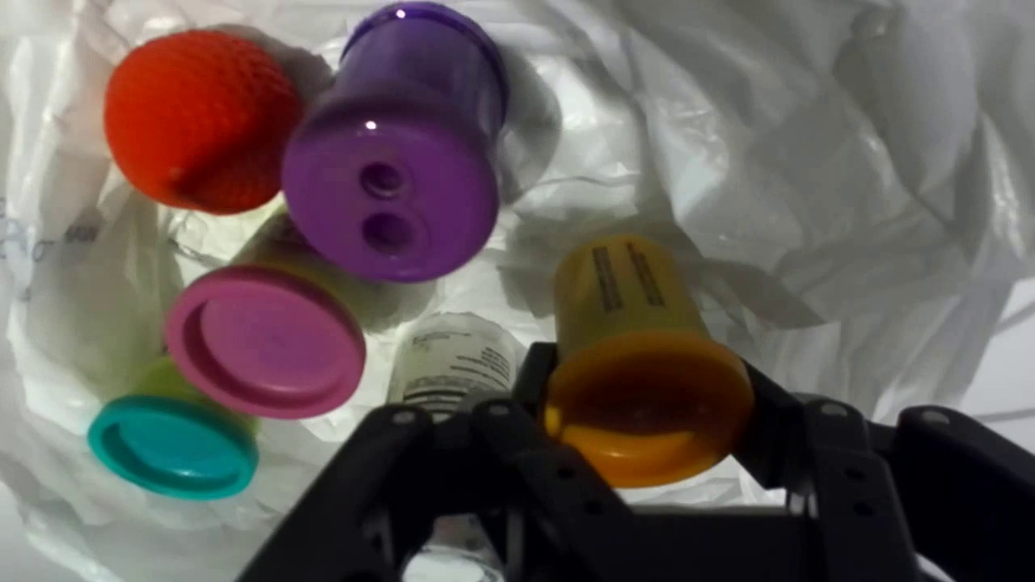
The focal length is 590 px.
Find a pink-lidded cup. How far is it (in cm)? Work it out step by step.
Location: (271, 339)
Edge pixels: (210, 272), (349, 397)
Span in the image = √((349 − 210)² + (397 − 272)²) = 187 px
Physical span ≈ 5.0 cm
Depth = focal length × physical span ÷ span in the image = 590 × 5.0 ÷ 187 = 15.8 cm
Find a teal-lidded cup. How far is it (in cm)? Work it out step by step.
Location: (173, 444)
Edge pixels: (118, 397), (243, 489)
Span in the image = √((243 − 118)² + (489 − 397)²) = 155 px
Physical span ≈ 4.9 cm
Depth = focal length × physical span ÷ span in the image = 590 × 4.9 ÷ 155 = 18.7 cm
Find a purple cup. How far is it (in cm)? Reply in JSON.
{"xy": [395, 179], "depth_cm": 11.9}
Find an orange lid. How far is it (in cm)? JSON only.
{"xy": [649, 410], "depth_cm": 14.2}
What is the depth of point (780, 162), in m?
0.154
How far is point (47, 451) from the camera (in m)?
0.191
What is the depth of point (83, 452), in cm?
19.5
